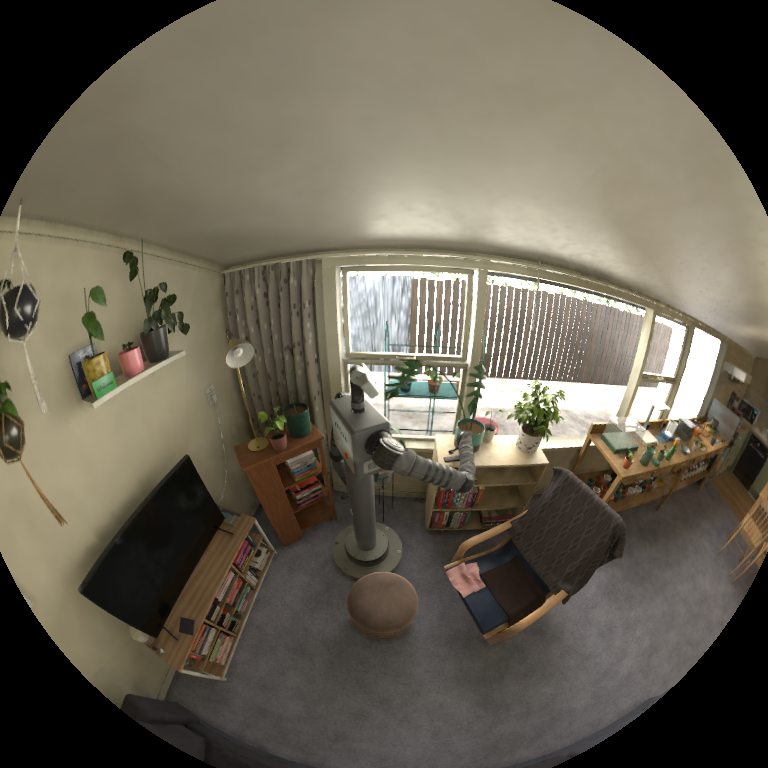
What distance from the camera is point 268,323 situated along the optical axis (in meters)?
1.57

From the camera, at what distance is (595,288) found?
4.044 ft

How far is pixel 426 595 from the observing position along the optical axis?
1.31 meters

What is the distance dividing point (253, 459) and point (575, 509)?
189.2 cm

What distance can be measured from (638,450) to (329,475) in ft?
9.17

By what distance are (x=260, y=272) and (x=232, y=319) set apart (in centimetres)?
41.8

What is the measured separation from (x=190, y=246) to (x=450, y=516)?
8.283 ft

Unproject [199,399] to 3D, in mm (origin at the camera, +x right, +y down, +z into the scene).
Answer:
(-1216, 102, 1355)

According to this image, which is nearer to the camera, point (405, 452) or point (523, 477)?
point (405, 452)

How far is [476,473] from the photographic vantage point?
5.399 feet

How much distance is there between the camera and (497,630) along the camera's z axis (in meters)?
0.79

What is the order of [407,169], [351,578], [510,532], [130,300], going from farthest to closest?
[351,578], [510,532], [130,300], [407,169]

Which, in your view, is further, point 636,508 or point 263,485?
point 636,508

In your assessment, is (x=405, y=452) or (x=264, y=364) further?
(x=264, y=364)

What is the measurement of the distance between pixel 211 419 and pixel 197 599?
1.20 metres

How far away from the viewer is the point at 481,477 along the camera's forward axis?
1.60 metres

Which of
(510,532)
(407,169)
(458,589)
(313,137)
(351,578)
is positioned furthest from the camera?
(351,578)

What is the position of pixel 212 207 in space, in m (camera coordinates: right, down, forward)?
(-0.685, -0.705, 0.667)

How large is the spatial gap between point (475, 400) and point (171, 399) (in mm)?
1775

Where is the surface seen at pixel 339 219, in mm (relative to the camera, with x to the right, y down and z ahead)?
(-202, -745, 965)

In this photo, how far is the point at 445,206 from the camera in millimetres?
813

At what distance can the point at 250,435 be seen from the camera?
1969mm

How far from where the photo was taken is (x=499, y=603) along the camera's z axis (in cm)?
92.3
